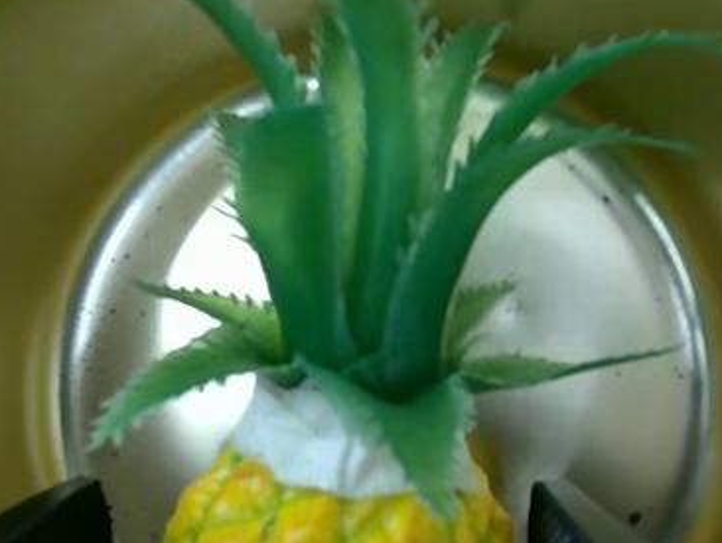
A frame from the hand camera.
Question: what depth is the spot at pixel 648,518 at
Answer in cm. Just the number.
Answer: 13.3

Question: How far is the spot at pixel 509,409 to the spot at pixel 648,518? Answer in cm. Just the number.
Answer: 3.1

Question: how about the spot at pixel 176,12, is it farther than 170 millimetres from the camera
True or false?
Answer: false

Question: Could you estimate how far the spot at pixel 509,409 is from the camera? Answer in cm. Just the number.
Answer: 13.8

